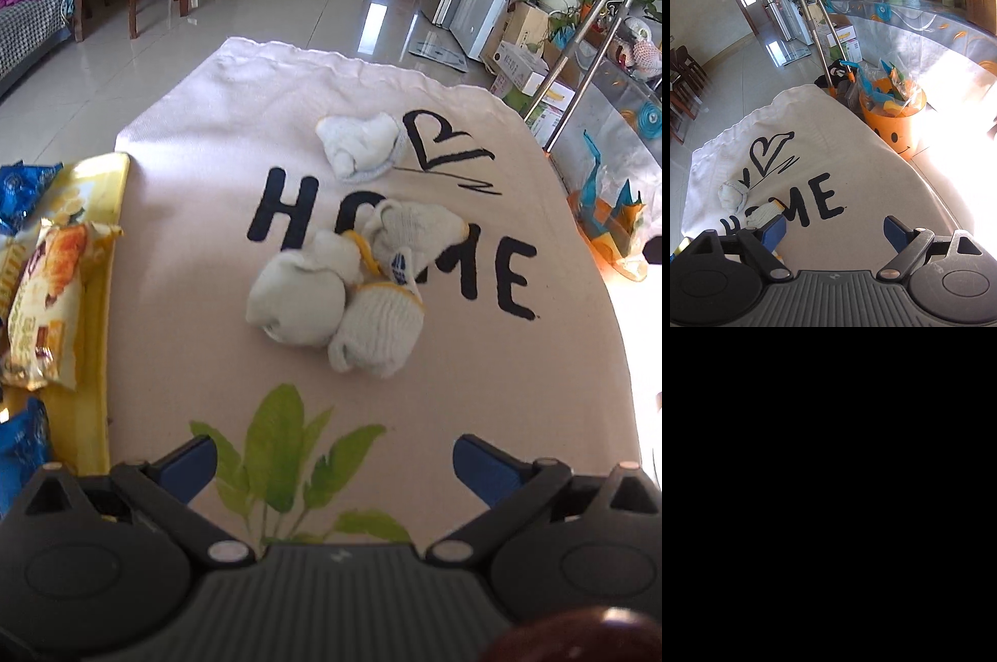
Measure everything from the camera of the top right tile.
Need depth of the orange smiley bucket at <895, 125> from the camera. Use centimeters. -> 44.6 centimeters
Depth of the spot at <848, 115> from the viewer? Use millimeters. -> 410 millimeters
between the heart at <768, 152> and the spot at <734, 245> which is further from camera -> the heart at <768, 152>
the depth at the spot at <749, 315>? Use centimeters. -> 3.4 centimeters
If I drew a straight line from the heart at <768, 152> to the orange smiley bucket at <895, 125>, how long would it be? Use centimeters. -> 30.9 centimeters
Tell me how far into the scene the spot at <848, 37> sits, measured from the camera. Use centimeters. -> 94.6 centimeters
